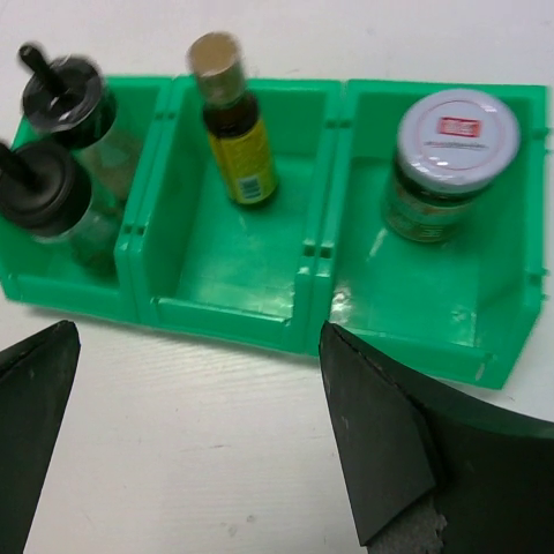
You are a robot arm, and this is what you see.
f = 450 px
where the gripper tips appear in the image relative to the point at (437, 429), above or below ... Above.
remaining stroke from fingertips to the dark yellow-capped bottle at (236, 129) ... 16 cm.
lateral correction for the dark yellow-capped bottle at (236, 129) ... Right.
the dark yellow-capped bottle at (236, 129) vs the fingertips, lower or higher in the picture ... Higher.
